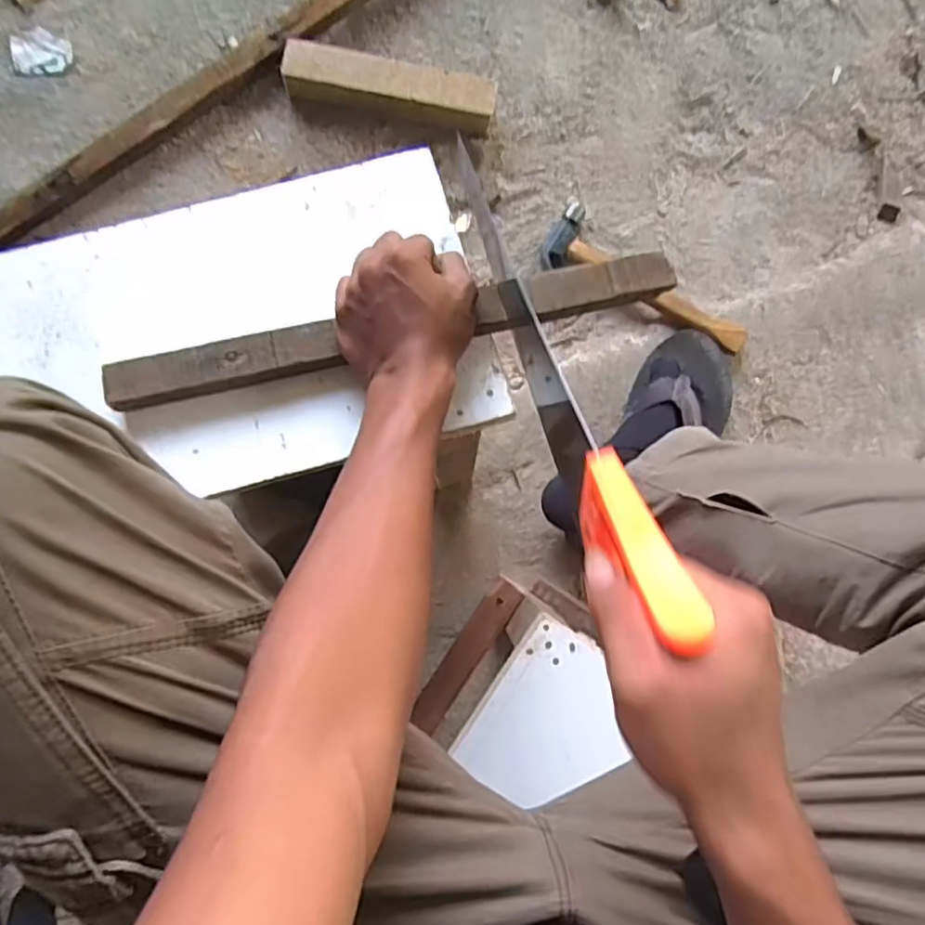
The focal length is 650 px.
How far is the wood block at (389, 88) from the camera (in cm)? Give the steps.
Opposite edges: (280, 64), (495, 110)
Actual size ≈ 24.8 cm
Size in the image = √((495 - 280)² + (110 - 64)²) = 220 px
Depth = focal length · actual size / size in the image = 650 · 24.8 / 220 = 73.3 cm
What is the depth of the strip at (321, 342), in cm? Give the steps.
Opposite edges: (103, 389), (672, 270)
Actual size ≈ 40.7 cm
Size in the image = √((672 - 103)² + (389 - 270)²) = 581 px
Depth = focal length · actual size / size in the image = 650 · 40.7 / 581 = 45.5 cm
